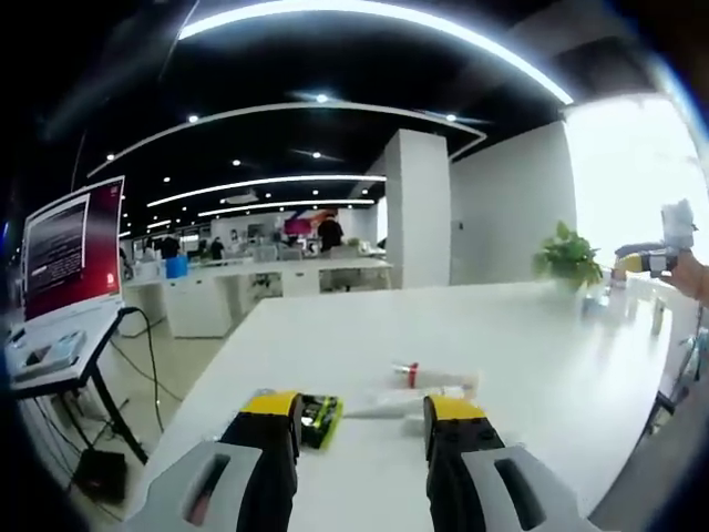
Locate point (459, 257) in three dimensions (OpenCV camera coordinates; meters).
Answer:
(1.506, -0.487, 3.504)

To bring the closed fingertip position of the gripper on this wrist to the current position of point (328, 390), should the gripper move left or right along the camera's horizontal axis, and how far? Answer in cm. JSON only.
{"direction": "left", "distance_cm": 6.2}

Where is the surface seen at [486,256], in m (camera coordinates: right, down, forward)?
(1.672, -0.434, 2.879)

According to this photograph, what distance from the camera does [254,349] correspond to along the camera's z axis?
0.541 metres

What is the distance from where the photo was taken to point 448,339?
1.899 feet

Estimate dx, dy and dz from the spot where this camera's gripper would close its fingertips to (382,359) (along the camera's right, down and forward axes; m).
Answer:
(0.042, 0.106, 0.374)

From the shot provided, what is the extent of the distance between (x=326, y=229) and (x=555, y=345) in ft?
14.232

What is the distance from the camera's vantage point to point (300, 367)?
467 millimetres

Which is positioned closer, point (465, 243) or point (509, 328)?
point (509, 328)

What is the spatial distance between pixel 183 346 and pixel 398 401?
2.765 m

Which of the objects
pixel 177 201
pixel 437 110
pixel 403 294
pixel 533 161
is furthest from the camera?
pixel 177 201

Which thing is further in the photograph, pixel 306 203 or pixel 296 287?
pixel 306 203

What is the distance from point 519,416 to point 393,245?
9.490 ft

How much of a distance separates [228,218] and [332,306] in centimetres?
541.0

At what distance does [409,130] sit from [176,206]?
5.757 meters

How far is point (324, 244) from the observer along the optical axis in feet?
14.536

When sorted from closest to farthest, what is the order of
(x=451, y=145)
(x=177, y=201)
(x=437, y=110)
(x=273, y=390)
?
(x=273, y=390), (x=437, y=110), (x=451, y=145), (x=177, y=201)

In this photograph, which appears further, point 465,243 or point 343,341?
point 465,243

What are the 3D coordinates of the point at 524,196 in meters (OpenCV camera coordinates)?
(1.839, -1.053, 2.085)

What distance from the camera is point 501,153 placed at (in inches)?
89.63

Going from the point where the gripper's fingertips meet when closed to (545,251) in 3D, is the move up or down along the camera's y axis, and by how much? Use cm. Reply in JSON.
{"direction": "up", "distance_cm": 22.4}

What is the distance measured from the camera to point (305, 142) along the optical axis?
10.447 feet

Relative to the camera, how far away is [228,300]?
8.381 feet

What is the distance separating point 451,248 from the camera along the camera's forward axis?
3.663m

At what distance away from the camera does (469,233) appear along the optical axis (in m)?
3.225

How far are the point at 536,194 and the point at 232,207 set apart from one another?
5.974 m

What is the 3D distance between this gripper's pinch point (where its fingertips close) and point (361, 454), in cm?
20.0
